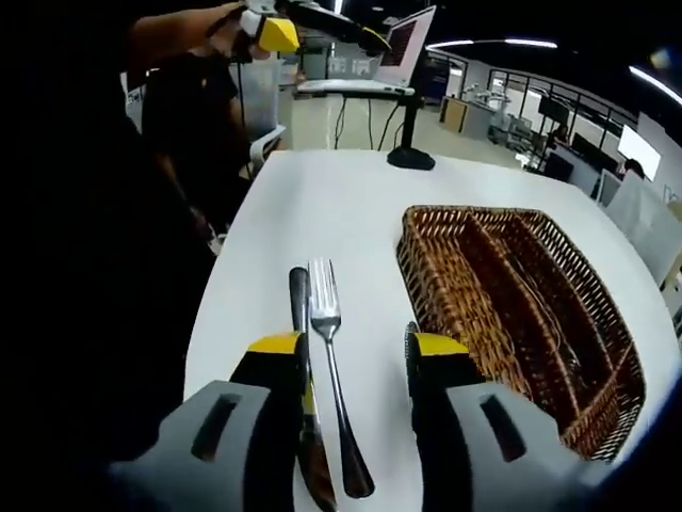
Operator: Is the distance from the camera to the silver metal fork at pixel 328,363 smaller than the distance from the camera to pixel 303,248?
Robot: yep
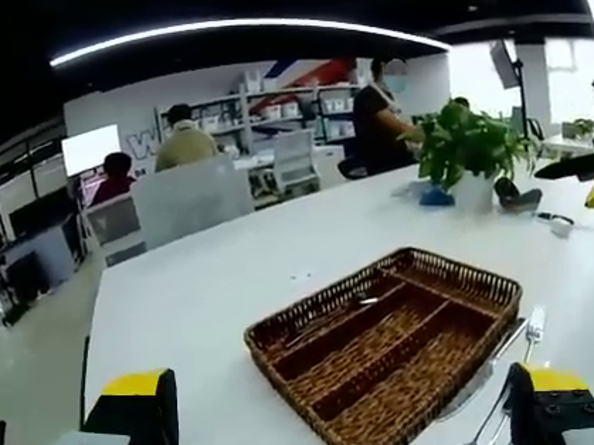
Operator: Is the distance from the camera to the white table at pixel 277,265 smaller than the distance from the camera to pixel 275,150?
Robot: yep
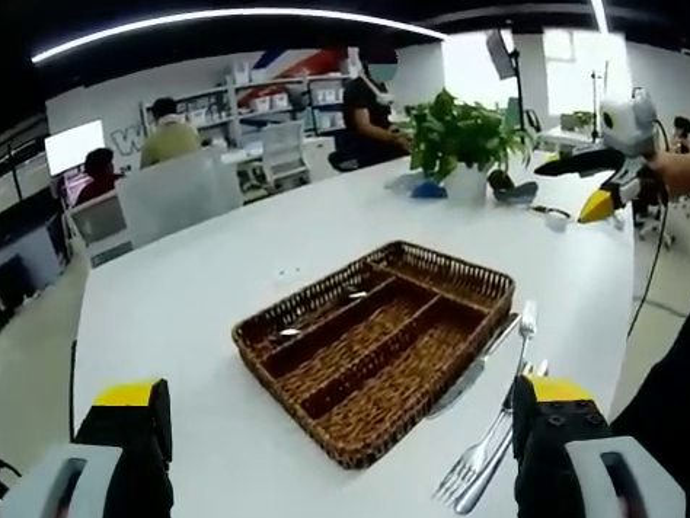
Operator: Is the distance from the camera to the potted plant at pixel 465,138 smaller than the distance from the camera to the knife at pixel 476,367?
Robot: nope
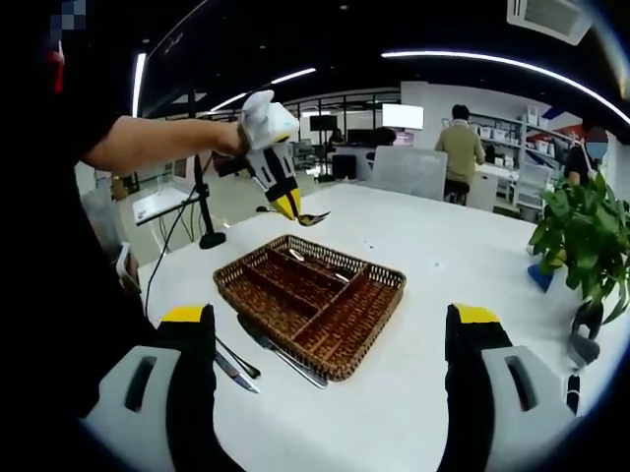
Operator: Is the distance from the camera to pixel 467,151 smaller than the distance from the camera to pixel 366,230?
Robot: nope
